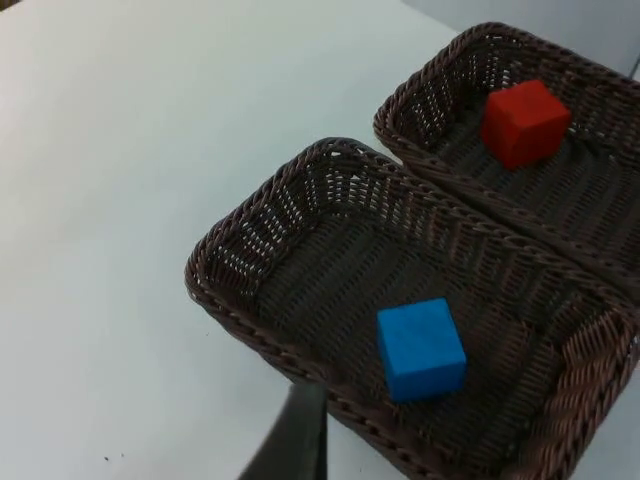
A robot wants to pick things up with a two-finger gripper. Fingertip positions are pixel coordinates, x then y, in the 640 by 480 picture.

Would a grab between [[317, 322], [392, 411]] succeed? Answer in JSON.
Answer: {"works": false, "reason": "slips"}

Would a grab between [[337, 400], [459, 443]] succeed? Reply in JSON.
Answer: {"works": false, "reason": "misses"}

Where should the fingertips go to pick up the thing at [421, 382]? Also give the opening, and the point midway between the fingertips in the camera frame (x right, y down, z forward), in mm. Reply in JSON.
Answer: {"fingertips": [[367, 365], [465, 344]], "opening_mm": 73, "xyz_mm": [70, 70, 437]}

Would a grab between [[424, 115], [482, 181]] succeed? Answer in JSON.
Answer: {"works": false, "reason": "misses"}

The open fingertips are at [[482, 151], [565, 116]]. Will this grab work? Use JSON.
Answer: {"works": true}

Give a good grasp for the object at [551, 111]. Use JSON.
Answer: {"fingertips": [[473, 115], [572, 141]]}

